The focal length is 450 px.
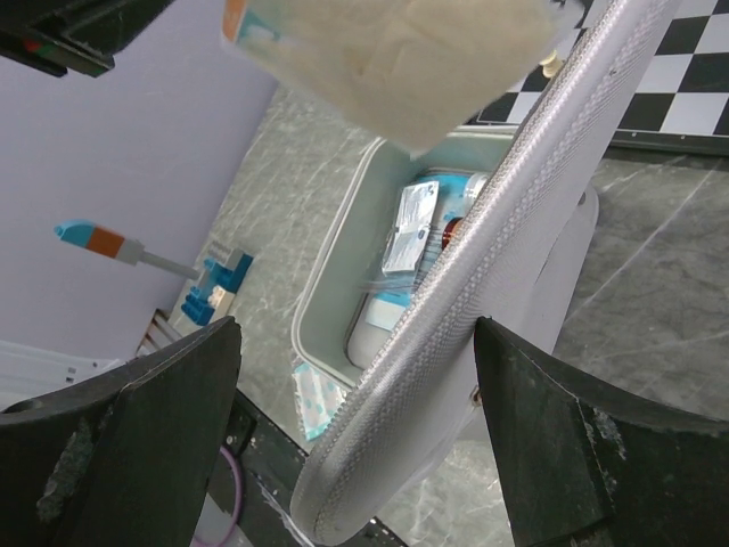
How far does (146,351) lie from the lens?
81.8 centimetres

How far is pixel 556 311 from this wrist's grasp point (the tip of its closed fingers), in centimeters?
24.3

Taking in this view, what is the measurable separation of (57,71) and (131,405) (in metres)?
0.14

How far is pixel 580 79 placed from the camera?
0.364ft

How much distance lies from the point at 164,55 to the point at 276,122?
0.21m

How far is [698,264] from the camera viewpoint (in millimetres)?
325

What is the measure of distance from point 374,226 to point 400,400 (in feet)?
1.27

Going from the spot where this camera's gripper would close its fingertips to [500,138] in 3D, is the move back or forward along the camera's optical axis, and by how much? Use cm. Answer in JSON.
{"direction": "forward", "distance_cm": 22.8}

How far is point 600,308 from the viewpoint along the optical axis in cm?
35.8

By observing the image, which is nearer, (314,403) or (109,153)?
(314,403)

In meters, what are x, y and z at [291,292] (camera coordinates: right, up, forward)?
(-0.112, -0.029, 0.613)

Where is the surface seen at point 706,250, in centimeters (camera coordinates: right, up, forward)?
(24.5, 1.6, 32.5)

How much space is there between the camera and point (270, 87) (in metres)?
0.88

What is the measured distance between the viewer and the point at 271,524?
1.615 ft

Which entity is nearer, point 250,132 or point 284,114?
point 284,114

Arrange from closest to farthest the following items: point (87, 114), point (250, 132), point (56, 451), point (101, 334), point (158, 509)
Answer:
point (56, 451) → point (158, 509) → point (87, 114) → point (101, 334) → point (250, 132)

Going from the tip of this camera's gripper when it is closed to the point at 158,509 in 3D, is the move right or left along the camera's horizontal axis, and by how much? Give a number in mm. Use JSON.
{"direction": "left", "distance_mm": 39}

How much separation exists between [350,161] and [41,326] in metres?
0.57

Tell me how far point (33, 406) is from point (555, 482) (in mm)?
93

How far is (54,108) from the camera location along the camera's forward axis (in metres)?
0.66

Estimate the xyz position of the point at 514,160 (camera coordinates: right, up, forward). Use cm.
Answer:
(3.6, 2.8, 11.3)

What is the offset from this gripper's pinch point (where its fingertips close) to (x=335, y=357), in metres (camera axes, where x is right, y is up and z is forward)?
(-0.036, -0.075, 0.337)

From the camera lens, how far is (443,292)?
11.1 cm

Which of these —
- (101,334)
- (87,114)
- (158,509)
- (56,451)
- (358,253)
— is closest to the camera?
(56,451)

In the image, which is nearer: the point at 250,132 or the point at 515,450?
the point at 515,450

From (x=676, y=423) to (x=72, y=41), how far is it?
0.19 metres

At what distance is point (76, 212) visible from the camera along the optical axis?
2.325 ft
